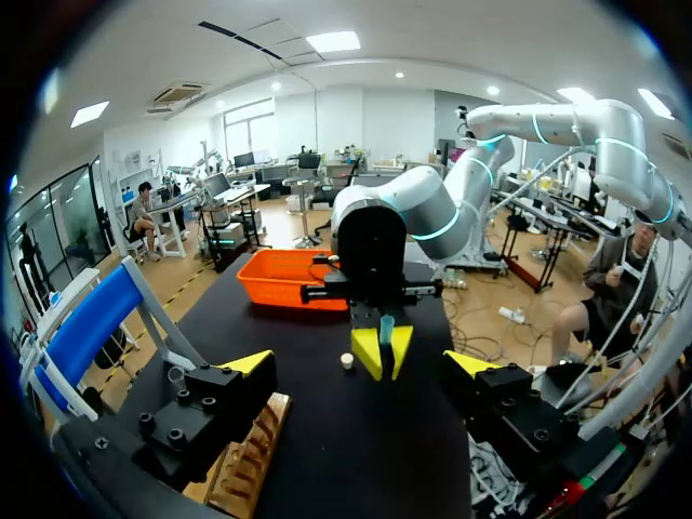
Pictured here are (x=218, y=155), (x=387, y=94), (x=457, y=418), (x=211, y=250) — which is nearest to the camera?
(x=457, y=418)

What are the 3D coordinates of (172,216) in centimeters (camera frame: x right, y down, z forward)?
(-235.7, -68.8, 216.8)

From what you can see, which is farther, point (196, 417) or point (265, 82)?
point (265, 82)

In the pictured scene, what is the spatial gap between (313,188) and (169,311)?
290.4cm

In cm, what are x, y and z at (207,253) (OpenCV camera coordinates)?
(-193.3, -22.0, 249.9)

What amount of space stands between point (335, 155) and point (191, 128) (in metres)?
3.718

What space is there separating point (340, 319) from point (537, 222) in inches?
178.62

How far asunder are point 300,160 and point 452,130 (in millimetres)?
3740

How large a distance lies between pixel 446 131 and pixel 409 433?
17.764ft

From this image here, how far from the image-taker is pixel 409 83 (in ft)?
11.308

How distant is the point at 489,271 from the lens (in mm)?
2066

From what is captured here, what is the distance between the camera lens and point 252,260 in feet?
1.912

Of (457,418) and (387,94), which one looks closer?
(457,418)

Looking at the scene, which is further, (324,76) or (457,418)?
(324,76)

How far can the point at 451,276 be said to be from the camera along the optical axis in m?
1.931

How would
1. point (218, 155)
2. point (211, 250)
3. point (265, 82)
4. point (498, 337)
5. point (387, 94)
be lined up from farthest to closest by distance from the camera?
point (387, 94) > point (265, 82) > point (218, 155) > point (211, 250) > point (498, 337)

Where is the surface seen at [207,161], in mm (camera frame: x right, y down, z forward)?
(-1948, -1415, 2262)

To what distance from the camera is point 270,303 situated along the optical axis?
0.553 metres

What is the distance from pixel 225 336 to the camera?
17.97 inches

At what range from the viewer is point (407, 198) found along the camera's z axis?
318 millimetres

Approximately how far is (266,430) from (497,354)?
1.474 meters

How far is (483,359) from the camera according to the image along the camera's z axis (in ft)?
3.992

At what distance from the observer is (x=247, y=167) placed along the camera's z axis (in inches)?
193.01
